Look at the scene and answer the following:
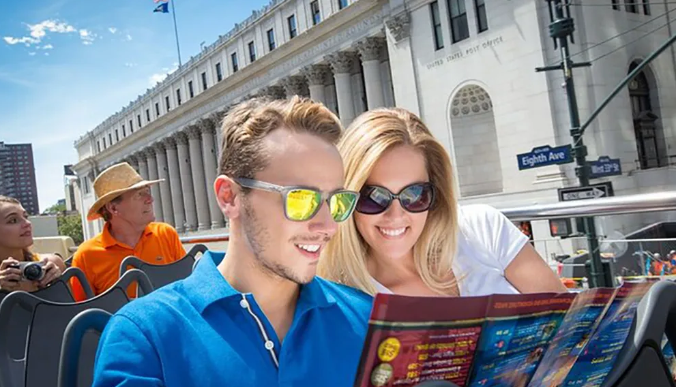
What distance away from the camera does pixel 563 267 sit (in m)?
10.8

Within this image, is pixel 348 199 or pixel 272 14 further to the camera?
pixel 272 14

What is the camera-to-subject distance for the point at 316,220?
180 centimetres

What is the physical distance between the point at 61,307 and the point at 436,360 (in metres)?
2.61

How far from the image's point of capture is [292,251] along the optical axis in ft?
5.89

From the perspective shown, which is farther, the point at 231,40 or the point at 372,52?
the point at 231,40

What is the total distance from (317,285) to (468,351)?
880 mm

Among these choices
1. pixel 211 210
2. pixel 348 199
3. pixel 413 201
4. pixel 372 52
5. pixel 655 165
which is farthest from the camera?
pixel 211 210

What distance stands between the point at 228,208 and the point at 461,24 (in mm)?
26146

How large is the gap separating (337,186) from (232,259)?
1.47ft

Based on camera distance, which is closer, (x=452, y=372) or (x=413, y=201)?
(x=452, y=372)

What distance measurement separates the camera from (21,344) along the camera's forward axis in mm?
3259

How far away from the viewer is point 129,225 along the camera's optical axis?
5.54m

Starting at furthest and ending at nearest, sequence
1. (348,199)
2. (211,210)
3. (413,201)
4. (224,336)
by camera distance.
(211,210)
(413,201)
(348,199)
(224,336)

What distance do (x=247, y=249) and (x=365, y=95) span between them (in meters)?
34.7

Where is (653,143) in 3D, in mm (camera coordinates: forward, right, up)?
(26087, 15117, 2401)

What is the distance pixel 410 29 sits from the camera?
28059 millimetres

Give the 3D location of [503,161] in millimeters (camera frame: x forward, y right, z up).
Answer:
(24473, 7413, 1456)

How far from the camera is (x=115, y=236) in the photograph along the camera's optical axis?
5.46m

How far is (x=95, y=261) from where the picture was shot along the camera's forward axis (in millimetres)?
5136

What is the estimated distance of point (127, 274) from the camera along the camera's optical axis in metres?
3.36

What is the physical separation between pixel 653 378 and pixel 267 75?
40239 mm

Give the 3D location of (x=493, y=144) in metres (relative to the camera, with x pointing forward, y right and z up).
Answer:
(26.86, 7.67, 2.44)
